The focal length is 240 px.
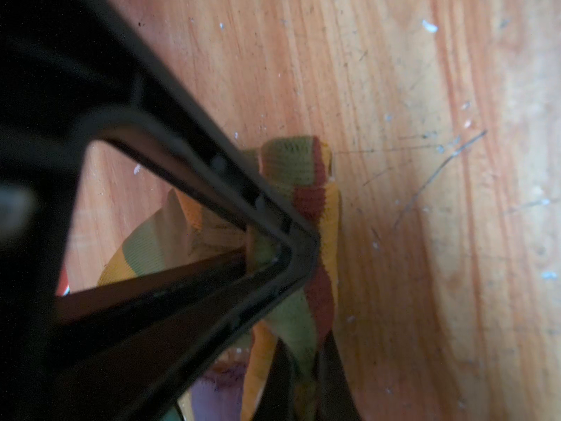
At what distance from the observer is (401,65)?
0.07 meters

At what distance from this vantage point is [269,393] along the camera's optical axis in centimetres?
6.4

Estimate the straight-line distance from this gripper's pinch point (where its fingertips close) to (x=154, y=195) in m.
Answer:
0.16

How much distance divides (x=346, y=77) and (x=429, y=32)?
27 mm

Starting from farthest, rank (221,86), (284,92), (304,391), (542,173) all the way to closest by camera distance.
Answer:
1. (221,86)
2. (284,92)
3. (304,391)
4. (542,173)

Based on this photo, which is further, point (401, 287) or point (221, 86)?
point (221, 86)

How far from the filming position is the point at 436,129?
0.07m

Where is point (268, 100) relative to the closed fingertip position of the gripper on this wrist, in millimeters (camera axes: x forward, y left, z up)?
(13, 14, 95)

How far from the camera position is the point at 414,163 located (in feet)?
0.23

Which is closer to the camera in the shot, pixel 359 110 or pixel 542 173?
pixel 542 173

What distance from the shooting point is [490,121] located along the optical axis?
0.186 ft

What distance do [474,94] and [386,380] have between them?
0.09 m

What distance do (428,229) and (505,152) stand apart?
0.03 m

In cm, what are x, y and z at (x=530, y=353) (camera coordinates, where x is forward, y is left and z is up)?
(5.8, -6.7, -3.6)

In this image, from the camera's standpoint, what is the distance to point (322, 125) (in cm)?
9.1

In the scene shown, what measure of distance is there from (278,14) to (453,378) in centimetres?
14.1

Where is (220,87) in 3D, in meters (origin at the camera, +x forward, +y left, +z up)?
(0.129, 0.032, 0.062)

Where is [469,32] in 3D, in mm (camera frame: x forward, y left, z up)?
(57, -51, 45)

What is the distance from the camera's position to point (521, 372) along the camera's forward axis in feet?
0.20

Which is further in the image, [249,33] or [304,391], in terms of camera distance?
[249,33]

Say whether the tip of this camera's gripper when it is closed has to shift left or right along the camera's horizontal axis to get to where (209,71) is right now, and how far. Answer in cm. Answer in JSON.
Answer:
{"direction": "left", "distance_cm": 4.8}

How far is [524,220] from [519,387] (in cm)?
4.4

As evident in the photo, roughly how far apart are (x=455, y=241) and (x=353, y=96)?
0.06 metres

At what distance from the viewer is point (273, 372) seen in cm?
7.1

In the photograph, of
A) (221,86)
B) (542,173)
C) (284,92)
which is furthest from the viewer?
(221,86)

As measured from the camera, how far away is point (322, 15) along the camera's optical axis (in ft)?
0.28

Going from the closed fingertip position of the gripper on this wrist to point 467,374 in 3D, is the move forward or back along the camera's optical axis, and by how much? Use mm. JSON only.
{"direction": "back", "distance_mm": 27}
